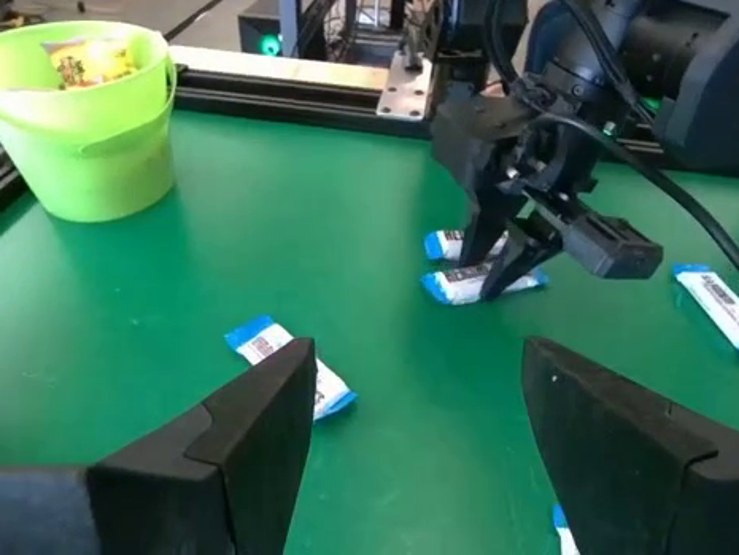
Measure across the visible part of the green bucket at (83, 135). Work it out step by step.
Actual span ≈ 16.2 cm
Opposite edges: (56, 216), (63, 23)
Span in the image = √((63 − 56)² + (216 − 23)²) = 193 px
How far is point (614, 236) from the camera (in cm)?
27.2
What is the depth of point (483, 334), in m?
0.349
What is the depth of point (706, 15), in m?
0.221
